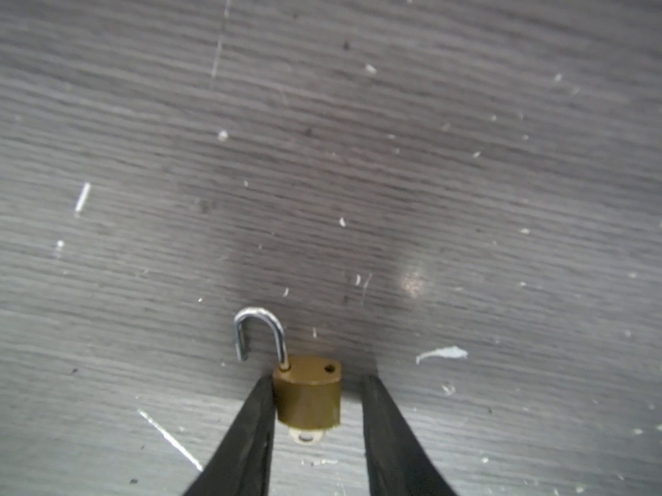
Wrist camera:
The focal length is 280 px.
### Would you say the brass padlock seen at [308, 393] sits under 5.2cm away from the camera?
nope

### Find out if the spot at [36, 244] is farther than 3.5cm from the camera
yep

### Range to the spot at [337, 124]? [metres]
Around 0.065m.

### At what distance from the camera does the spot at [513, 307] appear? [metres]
About 0.086m.

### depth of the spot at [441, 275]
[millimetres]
About 81mm.

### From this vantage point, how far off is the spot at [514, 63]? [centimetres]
Depth: 6.1cm.

